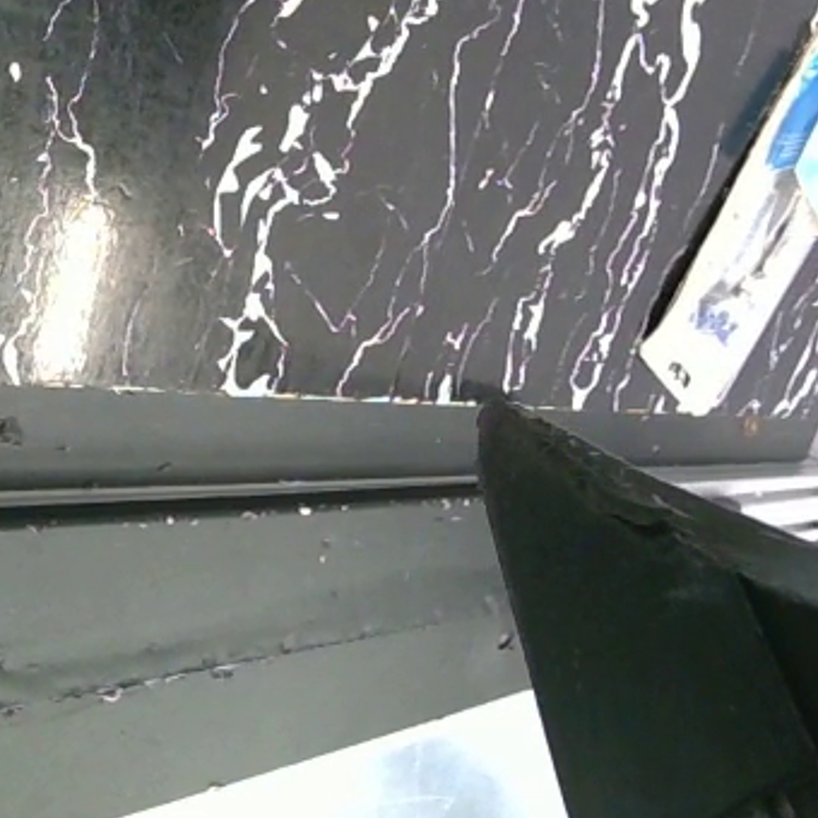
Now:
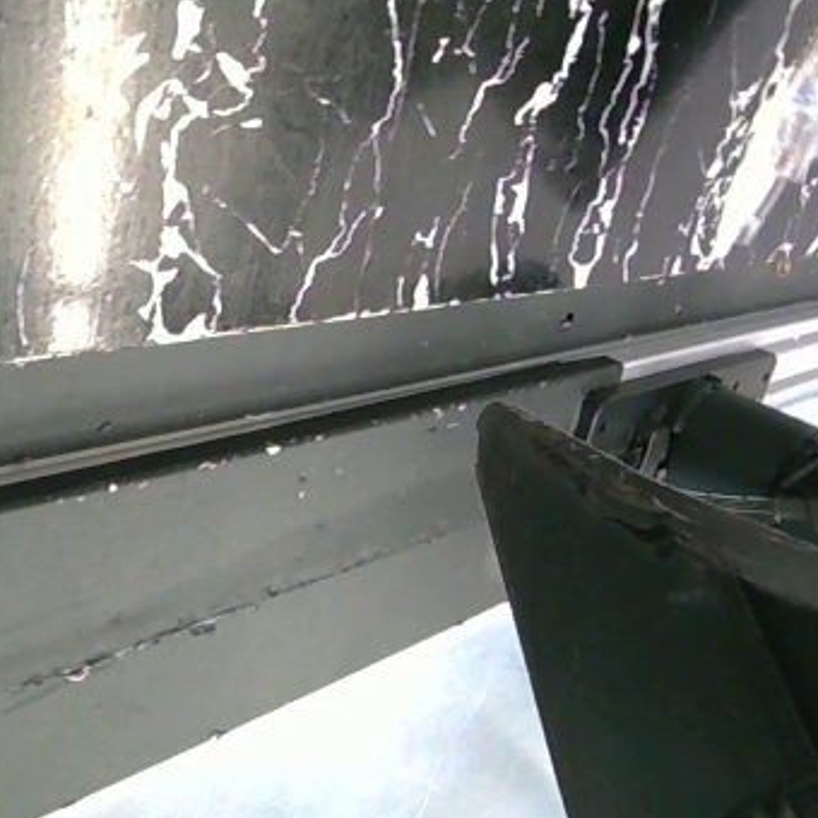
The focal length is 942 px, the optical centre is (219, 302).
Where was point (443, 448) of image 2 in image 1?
[446, 539]
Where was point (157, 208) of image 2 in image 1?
[247, 274]
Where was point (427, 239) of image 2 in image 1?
[455, 341]
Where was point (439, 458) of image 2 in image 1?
[441, 547]
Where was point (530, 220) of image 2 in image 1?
[541, 340]
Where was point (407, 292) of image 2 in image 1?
[434, 386]
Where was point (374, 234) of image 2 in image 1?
[413, 329]
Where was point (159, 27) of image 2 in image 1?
[274, 124]
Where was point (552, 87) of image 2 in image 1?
[570, 226]
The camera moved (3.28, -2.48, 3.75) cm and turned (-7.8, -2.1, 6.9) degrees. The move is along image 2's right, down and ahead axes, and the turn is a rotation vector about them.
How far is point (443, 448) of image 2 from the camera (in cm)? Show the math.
Match in image 1: (446, 539)
Lens distortion: small
With the camera's turn undone = (446, 539) rotated by (7.8, 2.1, -6.9) degrees = (496, 378)
Parallax in y = 378 − 448 = -70 px
Pixels from centre = 378 − 302 = 76 px
Depth = (focal length × move down − pixels from centre × move ahead) ÷ parallax = (942 × (-2.48) − 76 × 3.75) ÷ (-70) = (-2336.16 − 285) ÷ (-70) = -2621.16 ÷ (-70) = 37.4 cm
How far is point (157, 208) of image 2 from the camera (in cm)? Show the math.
Match in image 1: (247, 274)
Lens distortion: small
With the camera's turn undone = (247, 274) rotated by (7.8, 2.1, -6.9) degrees = (271, 139)
Parallax in x = 271 − 157 = 114 px
Pixels from centre = 271 − 219 = 52 px
Depth = (focal length × move right − pixels from centre × move ahead) ÷ parallax = (942 × 3.28 − 52 × 3.75) ÷ 114 = (3089.76 − 195) ÷ 114 = 2894.76 ÷ 114 = 25.4 cm
